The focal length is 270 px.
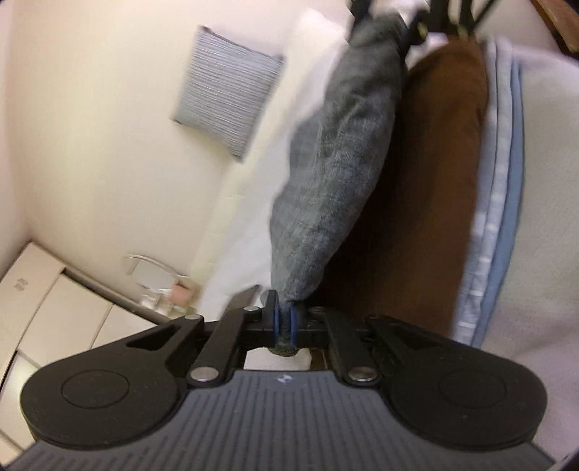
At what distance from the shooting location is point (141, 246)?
1596 mm

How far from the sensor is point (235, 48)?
786 millimetres

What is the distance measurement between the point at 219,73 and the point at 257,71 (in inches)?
6.02

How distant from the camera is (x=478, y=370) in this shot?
0.170 feet

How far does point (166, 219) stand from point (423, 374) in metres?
1.579

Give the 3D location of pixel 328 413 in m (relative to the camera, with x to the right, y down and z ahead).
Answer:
(0.008, 0.038, 0.048)

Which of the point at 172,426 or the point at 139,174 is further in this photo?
the point at 139,174

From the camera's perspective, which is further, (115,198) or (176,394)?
(115,198)

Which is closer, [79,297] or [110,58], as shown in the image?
[110,58]

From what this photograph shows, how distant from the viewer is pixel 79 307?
1774 millimetres

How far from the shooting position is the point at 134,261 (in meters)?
1.704

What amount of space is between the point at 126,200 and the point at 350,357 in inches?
65.94

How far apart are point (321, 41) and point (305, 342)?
861mm

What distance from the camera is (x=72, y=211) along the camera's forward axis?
148.4cm

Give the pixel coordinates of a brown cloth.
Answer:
[427,188]

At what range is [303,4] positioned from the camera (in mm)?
727

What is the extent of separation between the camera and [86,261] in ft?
5.868

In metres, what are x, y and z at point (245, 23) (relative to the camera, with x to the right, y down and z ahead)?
(-0.184, -0.821, 0.789)

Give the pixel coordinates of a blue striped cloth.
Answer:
[496,203]
